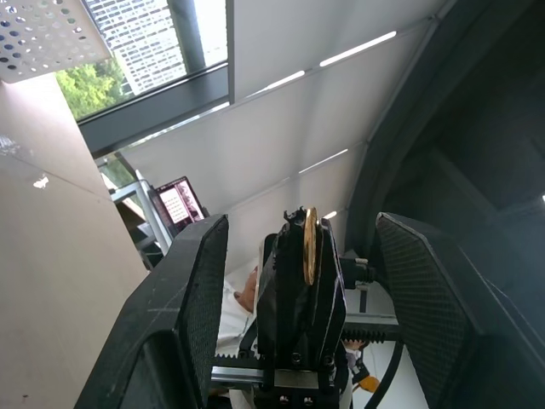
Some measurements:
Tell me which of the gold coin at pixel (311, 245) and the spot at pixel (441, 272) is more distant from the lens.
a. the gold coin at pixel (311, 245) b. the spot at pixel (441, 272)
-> a
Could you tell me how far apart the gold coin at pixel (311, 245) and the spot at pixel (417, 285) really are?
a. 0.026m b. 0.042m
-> b
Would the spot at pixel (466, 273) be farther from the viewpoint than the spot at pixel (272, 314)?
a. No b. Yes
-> a
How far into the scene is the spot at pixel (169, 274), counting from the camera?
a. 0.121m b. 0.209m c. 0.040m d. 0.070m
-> d
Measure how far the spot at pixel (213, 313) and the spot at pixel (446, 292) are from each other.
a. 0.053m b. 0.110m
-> a
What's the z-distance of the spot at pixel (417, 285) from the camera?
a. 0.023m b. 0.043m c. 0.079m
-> c
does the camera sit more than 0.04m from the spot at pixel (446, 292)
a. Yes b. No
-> a
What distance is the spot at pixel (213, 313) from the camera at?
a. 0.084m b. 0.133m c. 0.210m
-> a
